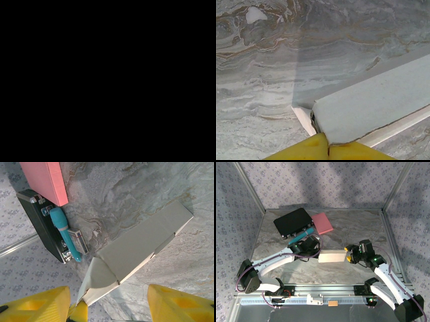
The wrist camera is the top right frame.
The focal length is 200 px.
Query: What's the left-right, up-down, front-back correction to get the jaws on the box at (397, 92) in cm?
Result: right by 3.6 cm, then up by 1.9 cm, then forward by 1.8 cm
